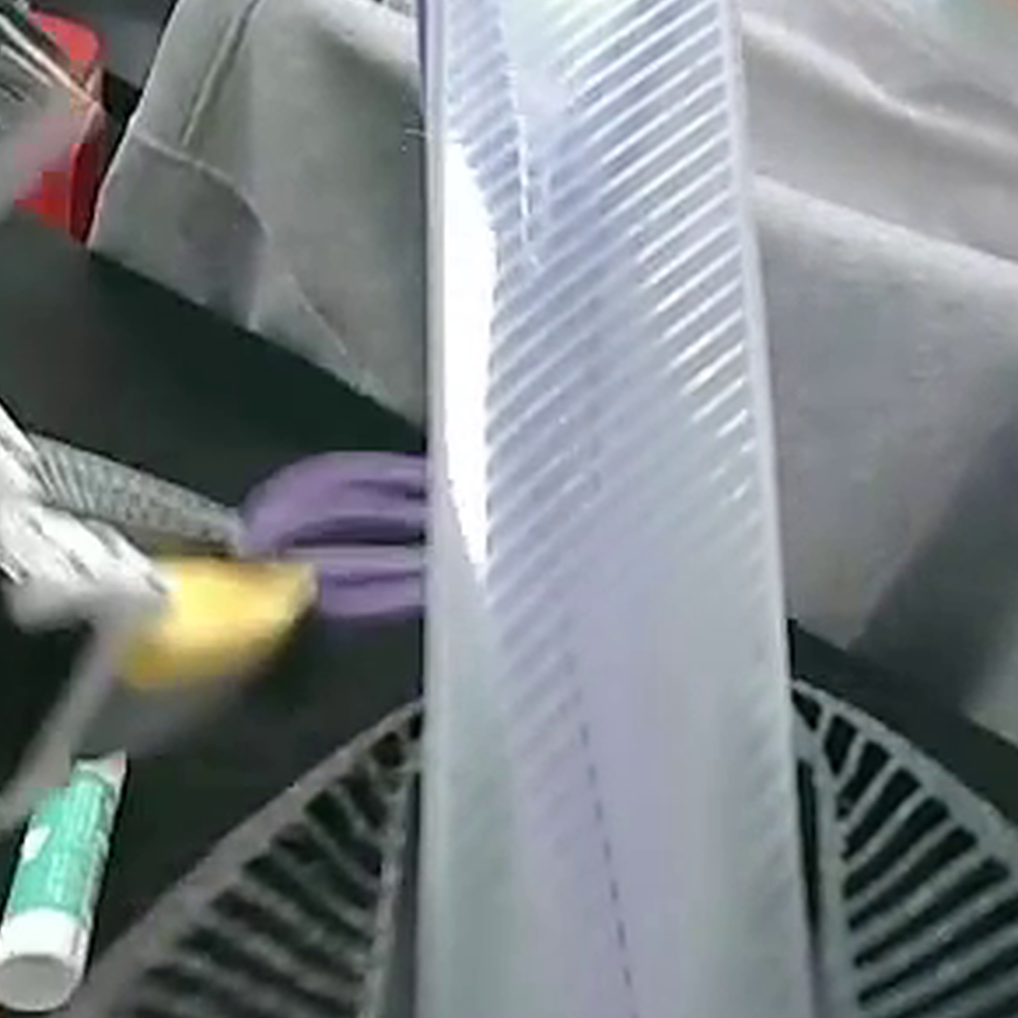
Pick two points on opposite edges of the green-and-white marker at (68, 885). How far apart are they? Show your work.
Real size ~ 1.9 cm
Opposite edges: (16, 870), (100, 894)
Size in pixels = sqrt((100 - 16)**2 + (894 - 870)**2) = 87 px
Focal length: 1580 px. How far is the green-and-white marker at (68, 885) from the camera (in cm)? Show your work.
Distance = focal length * real size / size in pixels = 1580 * 1.9 / 87 = 34.5 cm
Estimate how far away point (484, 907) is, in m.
0.106
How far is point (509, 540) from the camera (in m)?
0.114
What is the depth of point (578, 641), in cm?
11.1
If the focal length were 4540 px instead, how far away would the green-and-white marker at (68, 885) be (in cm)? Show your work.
Distance = focal length * real size / size in pixels = 4540 * 1.9 / 87 = 99.1 cm
